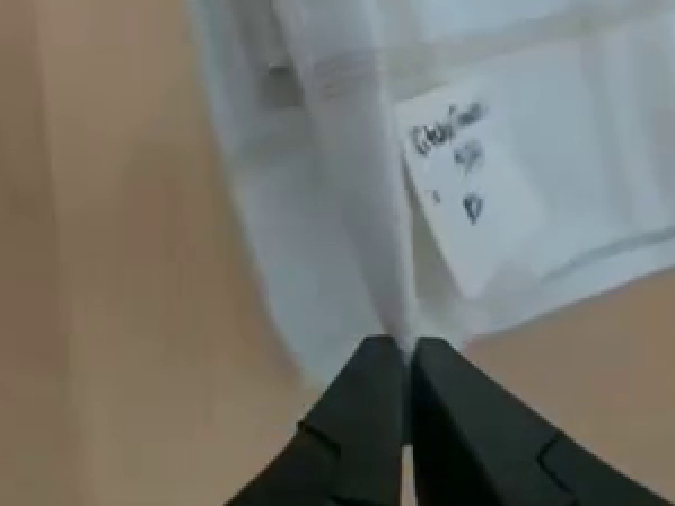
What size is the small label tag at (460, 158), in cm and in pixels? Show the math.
True size ≈ 4.2 cm
Endpoints: (433, 92), (505, 265)
Size in pixels = √((505 − 433)² + (265 − 92)²) = 187 px
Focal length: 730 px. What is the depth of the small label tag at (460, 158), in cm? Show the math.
Depth = focal length × true size ÷ size in pixels = 730 × 4.2 ÷ 187 = 16.4 cm
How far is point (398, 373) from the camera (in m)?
0.089
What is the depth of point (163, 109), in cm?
15.4
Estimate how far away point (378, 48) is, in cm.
15.3
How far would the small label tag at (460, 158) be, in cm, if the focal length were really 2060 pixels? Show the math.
Depth = focal length × true size ÷ size in pixels = 2060 × 4.2 ÷ 187 = 46.3 cm
